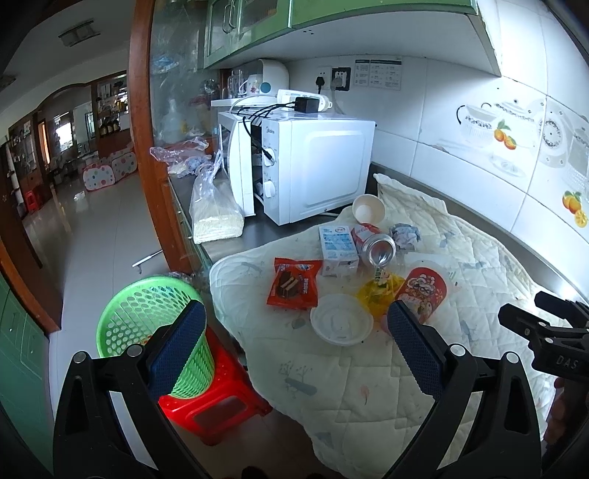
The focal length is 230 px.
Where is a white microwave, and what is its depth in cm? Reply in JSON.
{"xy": [305, 165], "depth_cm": 46.9}
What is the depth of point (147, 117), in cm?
77.0
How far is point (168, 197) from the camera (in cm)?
104.6
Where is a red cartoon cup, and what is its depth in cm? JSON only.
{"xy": [423, 290], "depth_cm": 29.1}
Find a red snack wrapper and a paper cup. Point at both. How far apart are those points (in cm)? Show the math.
Red snack wrapper: pixel (292, 282), depth ≈ 35.9 cm
Paper cup: pixel (368, 209), depth ≈ 48.5 cm
Gap in the image plane ≈ 21.5 cm
Depth gap = 48.5 − 35.9 = 12.6 cm
Total distance = √(gap in the image plane² + depth gap²) = √(21.5² + 12.6²) = 24.9 cm
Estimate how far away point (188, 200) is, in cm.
66.2
